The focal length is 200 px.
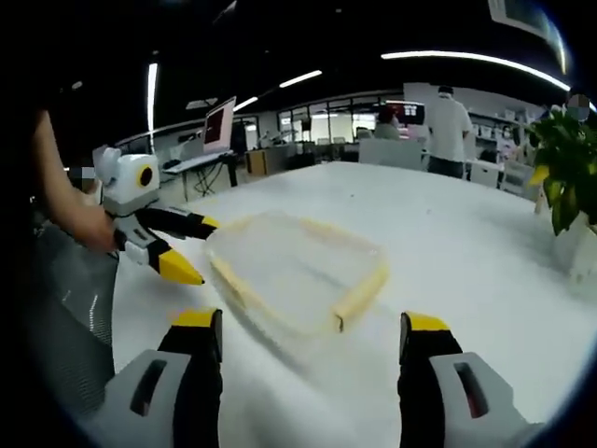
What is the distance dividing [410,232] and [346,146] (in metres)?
4.814

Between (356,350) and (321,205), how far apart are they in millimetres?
367

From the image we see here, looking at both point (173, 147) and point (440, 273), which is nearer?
point (440, 273)

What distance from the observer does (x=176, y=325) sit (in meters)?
0.075

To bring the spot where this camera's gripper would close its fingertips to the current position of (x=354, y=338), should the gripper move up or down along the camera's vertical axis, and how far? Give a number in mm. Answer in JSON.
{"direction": "down", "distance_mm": 46}

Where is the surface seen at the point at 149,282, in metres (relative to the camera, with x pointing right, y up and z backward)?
(-0.254, -0.088, -0.241)

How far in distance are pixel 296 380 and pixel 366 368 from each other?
0.058 metres

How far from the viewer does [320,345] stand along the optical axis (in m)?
0.155

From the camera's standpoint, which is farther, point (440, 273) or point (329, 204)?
point (329, 204)

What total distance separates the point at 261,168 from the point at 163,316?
5.048m

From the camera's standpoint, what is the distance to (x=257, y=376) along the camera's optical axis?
0.129 m

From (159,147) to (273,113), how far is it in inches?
148.56

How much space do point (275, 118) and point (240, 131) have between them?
1268mm

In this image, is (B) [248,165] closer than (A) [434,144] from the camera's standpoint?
No

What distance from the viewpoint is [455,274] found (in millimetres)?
206

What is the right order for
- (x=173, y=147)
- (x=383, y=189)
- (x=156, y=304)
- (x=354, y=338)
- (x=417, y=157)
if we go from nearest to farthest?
(x=354, y=338), (x=156, y=304), (x=383, y=189), (x=417, y=157), (x=173, y=147)

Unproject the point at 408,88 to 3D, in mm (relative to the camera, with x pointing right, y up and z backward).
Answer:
(2604, 3562, -3619)

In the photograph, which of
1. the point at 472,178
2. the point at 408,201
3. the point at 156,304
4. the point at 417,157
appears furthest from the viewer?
the point at 472,178

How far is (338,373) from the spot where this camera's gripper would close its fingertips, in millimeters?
64

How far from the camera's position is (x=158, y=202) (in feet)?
0.716

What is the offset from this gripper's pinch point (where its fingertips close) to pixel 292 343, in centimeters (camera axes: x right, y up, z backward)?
(-2.3, -5.0, -3.2)

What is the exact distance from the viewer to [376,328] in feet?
0.540

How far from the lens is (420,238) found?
0.984 ft

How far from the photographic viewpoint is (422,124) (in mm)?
2380

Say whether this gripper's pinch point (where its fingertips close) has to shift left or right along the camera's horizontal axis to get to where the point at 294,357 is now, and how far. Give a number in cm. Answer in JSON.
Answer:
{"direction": "left", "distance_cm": 2.1}

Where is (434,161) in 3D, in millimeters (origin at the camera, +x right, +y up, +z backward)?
(1425, 735, -1783)

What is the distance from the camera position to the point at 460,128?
147.6cm
